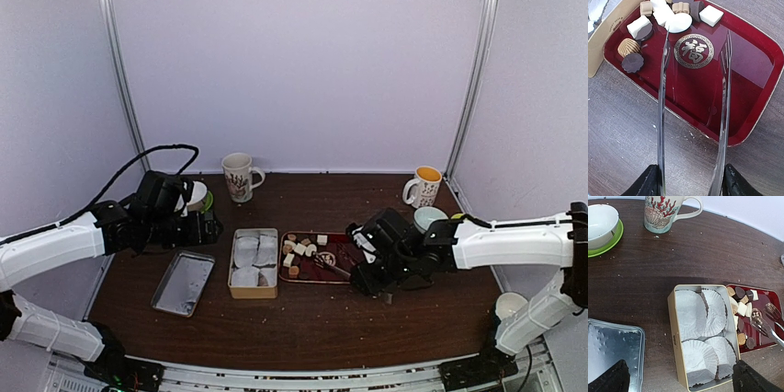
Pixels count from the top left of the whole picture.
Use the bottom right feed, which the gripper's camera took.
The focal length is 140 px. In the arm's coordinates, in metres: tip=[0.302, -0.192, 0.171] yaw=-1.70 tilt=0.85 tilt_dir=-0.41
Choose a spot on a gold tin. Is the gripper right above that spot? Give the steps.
Gold tin: pixel (673, 330)
Spot straight below the gripper: (654, 357)
Error right in the image: about 0.032 m
Error up in the image: about 0.052 m
Image right, in the arm's axes = (cos(yaw), sin(yaw)) = (cos(-1.70), sin(-1.70)) = (-0.129, -0.992)
Image up, in the arm's axes = (-sin(yaw), cos(yaw)) = (0.992, -0.129)
Move = error right * image right + error up * image up = 0.032 * (-0.129, -0.992) + 0.052 * (0.992, -0.129) = (0.047, -0.038) m
New position = tip + move = (0.302, -0.192) + (0.047, -0.038) = (0.349, -0.230) m
Distance to move = sqrt(0.047^2 + (-0.038)^2) = 0.060 m
Lined up (within 0.02 m)? 0.060 >= 0.02, so no
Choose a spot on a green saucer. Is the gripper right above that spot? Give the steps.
Green saucer: pixel (591, 252)
Spot straight below the gripper: (654, 357)
Error right in the image: about -0.160 m
Error up in the image: about 0.196 m
Image right, in the arm's axes = (cos(yaw), sin(yaw)) = (cos(-1.70), sin(-1.70)) = (-0.129, -0.992)
Image up, in the arm's axes = (-sin(yaw), cos(yaw)) = (0.992, -0.129)
Move = error right * image right + error up * image up = -0.160 * (-0.129, -0.992) + 0.196 * (0.992, -0.129) = (0.215, 0.133) m
New position = tip + move = (0.302, -0.192) + (0.215, 0.133) = (0.517, -0.059) m
Distance to move = sqrt(0.215^2 + 0.133^2) = 0.253 m
Lined up (within 0.02 m)? 0.253 >= 0.02, so no
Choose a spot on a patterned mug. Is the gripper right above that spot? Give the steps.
Patterned mug: pixel (664, 210)
Spot straight below the gripper: (654, 357)
Error right in the image: about -0.018 m, after correcting for the viewing angle (in raw pixels, the point is right of the landing spot)
Error up in the image: about 0.283 m
Image right, in the arm's axes = (cos(yaw), sin(yaw)) = (cos(-1.70), sin(-1.70)) = (-0.129, -0.992)
Image up, in the arm's axes = (-sin(yaw), cos(yaw)) = (0.992, -0.129)
Move = error right * image right + error up * image up = -0.018 * (-0.129, -0.992) + 0.283 * (0.992, -0.129) = (0.283, -0.019) m
New position = tip + move = (0.302, -0.192) + (0.283, -0.019) = (0.585, -0.211) m
Distance to move = sqrt(0.283^2 + (-0.019)^2) = 0.284 m
Lined up (within 0.02 m)? 0.284 >= 0.02, so no
